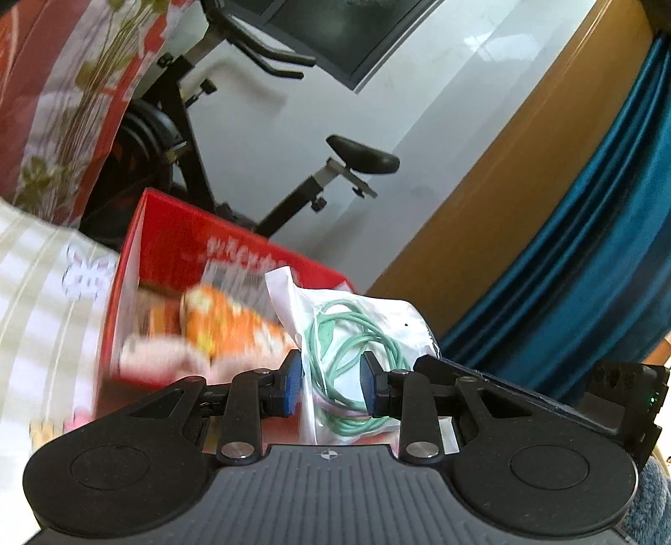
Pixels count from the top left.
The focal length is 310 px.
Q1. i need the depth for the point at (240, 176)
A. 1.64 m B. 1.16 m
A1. B.

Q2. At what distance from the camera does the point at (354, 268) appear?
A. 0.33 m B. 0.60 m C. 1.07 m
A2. C.

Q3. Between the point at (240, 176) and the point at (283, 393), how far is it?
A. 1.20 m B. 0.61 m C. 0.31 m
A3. A.

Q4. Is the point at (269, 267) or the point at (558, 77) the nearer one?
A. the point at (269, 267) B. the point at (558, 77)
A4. A.

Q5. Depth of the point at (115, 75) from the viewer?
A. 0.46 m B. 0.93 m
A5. A.

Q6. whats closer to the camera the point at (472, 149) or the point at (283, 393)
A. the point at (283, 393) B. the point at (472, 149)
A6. A.

